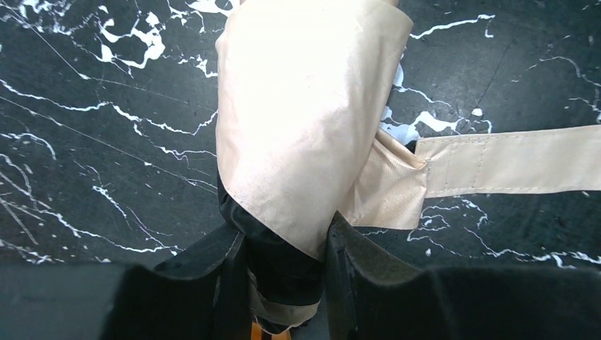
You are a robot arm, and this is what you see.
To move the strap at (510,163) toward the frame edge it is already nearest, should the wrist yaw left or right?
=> left
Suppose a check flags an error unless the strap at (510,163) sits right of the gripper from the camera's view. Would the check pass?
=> yes
